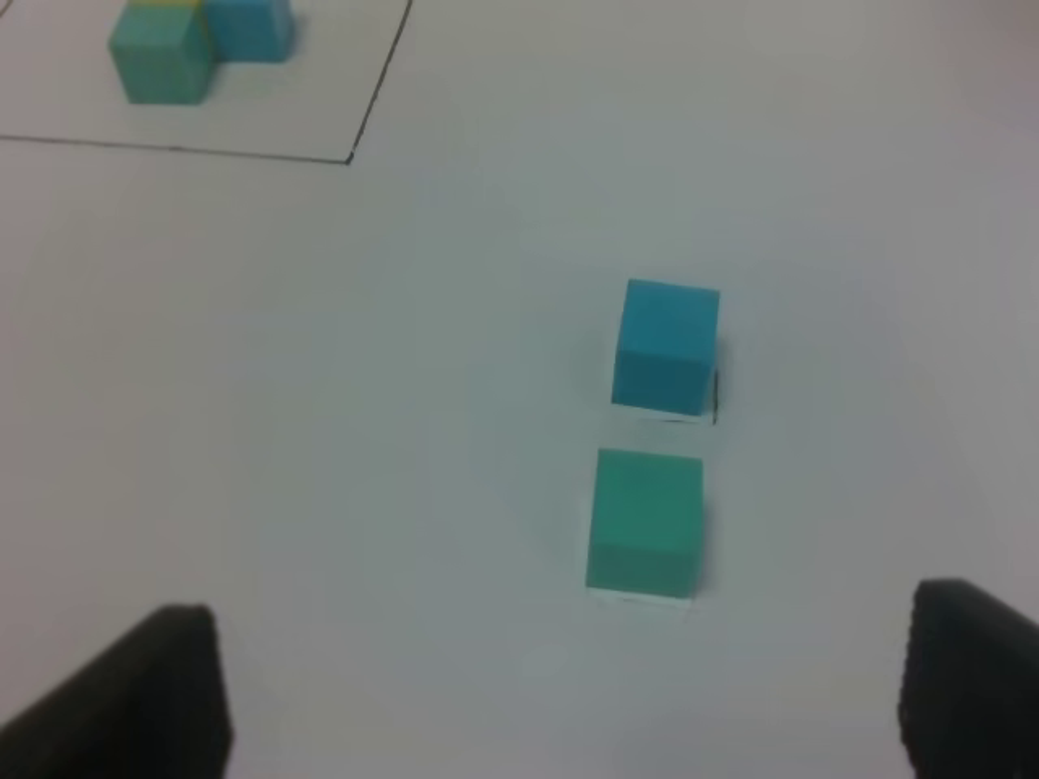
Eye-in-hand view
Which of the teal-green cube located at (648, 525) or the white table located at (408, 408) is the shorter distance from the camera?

The teal-green cube is closer.

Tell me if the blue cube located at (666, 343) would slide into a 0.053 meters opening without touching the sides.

Yes.

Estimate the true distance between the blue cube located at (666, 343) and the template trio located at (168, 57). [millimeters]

The distance is about 331 millimeters.

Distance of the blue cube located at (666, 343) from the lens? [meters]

0.412 meters or so.

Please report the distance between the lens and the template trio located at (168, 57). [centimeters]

54.7 centimeters.

